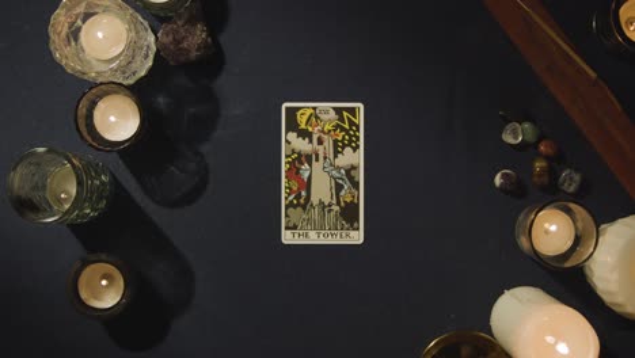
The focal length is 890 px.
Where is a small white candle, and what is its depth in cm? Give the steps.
Pixel: (103, 37)
Opposite edges: (82, 46), (125, 26)
Size in pixels = √((125 - 82)² + (46 - 26)²) = 47 px
Actual size ≈ 3.8 cm
Distance from the camera = focal length · actual size / size in pixels = 890 · 3.8 / 47 = 72.0 cm
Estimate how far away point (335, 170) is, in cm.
72.4
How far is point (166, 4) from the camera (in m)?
0.700
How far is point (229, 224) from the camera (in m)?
0.725
